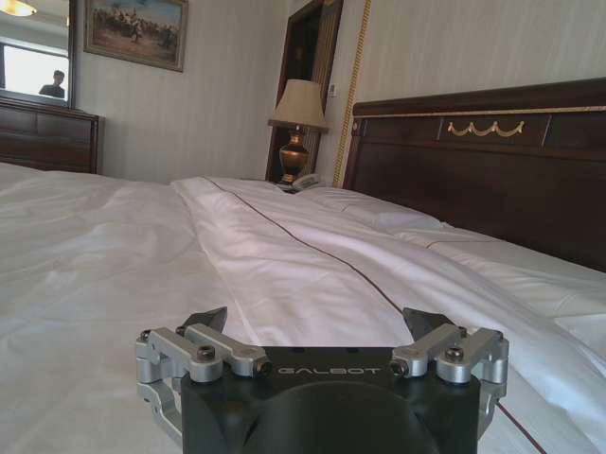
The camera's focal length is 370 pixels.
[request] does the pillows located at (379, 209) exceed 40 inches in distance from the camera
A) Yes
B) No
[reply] A
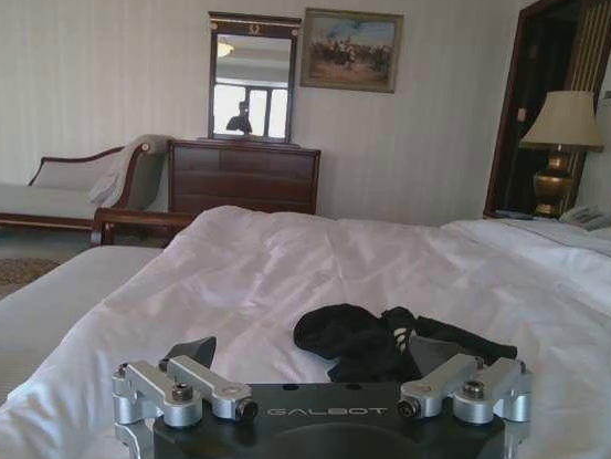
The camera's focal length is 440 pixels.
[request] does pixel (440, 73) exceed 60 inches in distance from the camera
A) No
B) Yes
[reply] B
